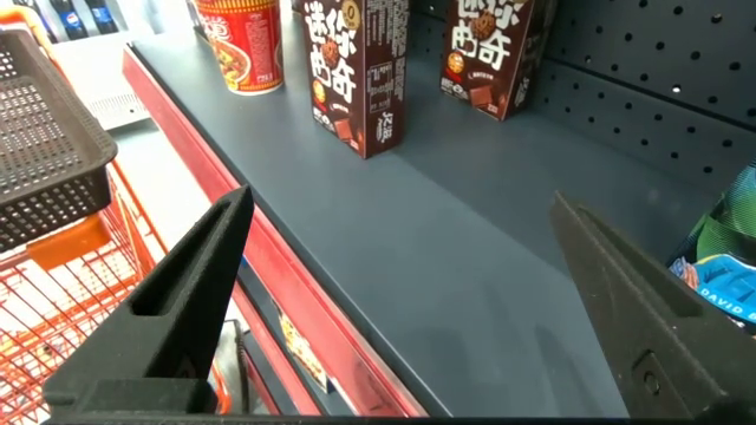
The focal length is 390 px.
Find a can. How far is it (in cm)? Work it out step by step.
Pixel: (240, 21)
Opposite edges: (213, 48), (280, 44)
Size in pixels = sqrt((280 - 213)^2 + (48 - 44)^2) = 67 px
Actual size: about 6.5 cm
Depth = focal length * actual size / size in pixels = 390 * 6.5 / 67 = 37.8 cm
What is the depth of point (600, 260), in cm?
9.6
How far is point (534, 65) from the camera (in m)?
0.370
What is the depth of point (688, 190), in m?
0.303
